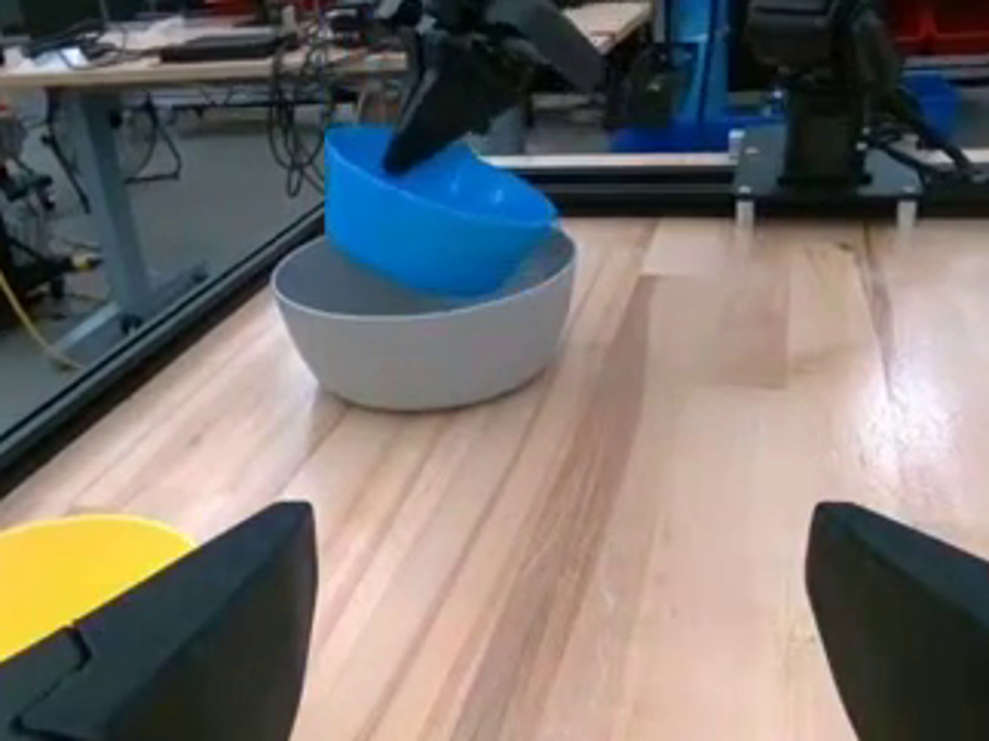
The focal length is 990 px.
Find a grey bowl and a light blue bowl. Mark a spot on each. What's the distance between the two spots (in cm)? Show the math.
Grey bowl: at (424, 335), depth ≈ 45.9 cm
Light blue bowl: at (433, 212), depth ≈ 46.2 cm
Difference across the image ≈ 5.7 cm
Depth difference = 46.2 − 45.9 = 0.3 cm
Distance = √(difference across the image² + depth difference²) = √(5.7² + 0.3²) = 5.7 cm
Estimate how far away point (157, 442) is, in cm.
48.3
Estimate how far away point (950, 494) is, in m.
0.392
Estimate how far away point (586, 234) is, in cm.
70.3
